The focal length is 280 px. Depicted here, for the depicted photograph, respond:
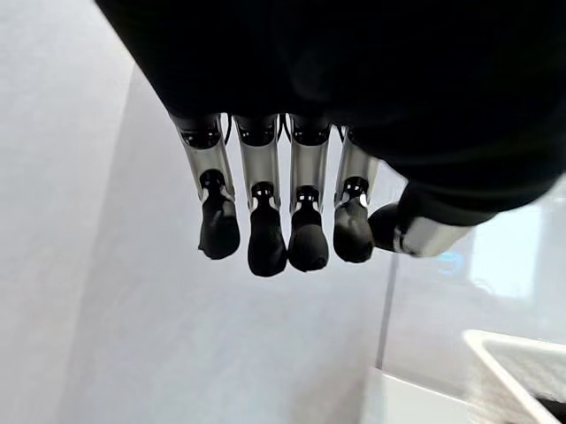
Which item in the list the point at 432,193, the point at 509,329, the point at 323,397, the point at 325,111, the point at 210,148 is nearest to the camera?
the point at 325,111

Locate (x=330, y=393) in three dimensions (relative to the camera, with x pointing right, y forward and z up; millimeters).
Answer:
(103, 679, -406)

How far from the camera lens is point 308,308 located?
2.393 ft

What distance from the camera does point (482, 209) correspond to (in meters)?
0.10

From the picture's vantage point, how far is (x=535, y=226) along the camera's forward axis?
2.025ft

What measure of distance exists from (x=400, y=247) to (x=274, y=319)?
66.1 cm

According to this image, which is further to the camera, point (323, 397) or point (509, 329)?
point (323, 397)

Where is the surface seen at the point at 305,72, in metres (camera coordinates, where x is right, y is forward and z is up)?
(0.004, 0.061, 0.034)

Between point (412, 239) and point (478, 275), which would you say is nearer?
point (412, 239)

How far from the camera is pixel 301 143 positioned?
122 mm

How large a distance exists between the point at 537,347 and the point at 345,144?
36.7cm

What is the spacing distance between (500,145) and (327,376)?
73.4 cm

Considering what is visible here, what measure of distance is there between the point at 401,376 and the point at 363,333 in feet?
0.39

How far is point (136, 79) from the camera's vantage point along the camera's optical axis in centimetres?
101.9

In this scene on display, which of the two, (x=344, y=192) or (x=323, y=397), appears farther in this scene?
(x=323, y=397)

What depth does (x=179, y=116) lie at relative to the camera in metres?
0.09

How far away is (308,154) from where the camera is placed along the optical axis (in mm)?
125

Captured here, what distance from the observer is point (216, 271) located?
0.81 m

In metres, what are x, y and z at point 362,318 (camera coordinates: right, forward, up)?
(0.184, 0.689, -0.225)

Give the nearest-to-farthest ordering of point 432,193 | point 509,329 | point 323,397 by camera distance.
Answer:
1. point 432,193
2. point 509,329
3. point 323,397

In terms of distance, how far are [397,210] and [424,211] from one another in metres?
0.02

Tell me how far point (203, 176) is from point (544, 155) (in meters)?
0.12

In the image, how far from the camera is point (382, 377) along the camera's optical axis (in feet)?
1.89
